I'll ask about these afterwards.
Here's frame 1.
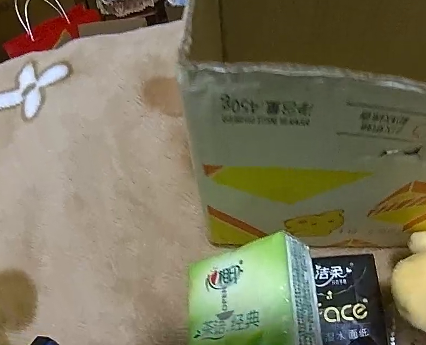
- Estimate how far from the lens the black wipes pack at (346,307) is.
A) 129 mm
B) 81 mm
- A
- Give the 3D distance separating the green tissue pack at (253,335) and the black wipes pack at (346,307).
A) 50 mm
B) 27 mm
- A
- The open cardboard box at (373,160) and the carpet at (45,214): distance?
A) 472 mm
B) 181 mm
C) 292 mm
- B
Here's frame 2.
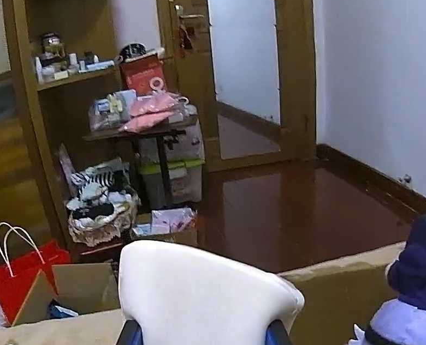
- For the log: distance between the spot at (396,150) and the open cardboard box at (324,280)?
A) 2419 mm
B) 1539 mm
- B
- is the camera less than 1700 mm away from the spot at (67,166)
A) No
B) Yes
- B
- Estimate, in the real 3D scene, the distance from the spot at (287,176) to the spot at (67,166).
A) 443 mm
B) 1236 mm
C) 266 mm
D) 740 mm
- B
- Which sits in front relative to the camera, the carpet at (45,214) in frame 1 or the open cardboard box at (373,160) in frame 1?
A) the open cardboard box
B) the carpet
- A
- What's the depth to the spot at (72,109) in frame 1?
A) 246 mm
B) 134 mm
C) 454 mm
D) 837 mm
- A
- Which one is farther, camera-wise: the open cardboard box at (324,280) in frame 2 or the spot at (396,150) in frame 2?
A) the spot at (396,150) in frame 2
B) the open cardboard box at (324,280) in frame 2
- A
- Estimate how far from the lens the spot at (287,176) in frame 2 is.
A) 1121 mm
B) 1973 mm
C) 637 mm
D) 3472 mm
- B
